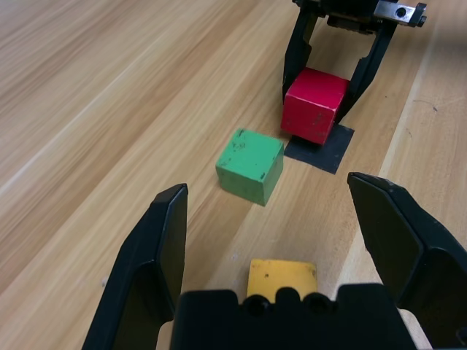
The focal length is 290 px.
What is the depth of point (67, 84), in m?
0.342
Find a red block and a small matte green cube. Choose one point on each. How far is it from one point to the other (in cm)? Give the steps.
Red block: at (315, 95), depth ≈ 21.9 cm
Small matte green cube: at (250, 163), depth ≈ 21.1 cm
Gap in the image plane ≈ 7.2 cm
Depth gap = 21.9 − 21.1 = 0.8 cm
Distance = √(gap in the image plane² + depth gap²) = √(7.2² + 0.8²) = 7.2 cm
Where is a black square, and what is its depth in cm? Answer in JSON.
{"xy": [325, 157], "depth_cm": 25.4}
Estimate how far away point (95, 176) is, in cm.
27.0
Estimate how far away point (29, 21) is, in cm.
41.7
